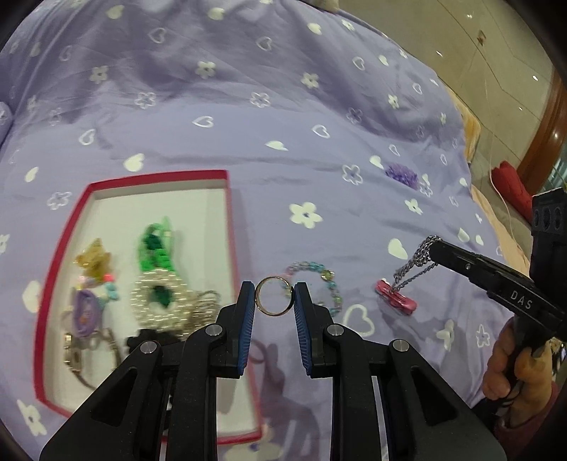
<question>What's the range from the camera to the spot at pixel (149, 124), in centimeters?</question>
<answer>31.9 centimeters</answer>
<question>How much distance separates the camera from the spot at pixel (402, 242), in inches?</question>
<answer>11.5 inches</answer>
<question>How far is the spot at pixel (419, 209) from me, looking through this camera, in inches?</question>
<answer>14.3 inches</answer>
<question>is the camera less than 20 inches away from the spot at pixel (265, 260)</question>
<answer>yes</answer>
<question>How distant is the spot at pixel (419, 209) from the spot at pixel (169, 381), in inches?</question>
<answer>17.9 inches</answer>
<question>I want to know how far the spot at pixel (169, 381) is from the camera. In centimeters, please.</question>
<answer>6.1 centimeters</answer>
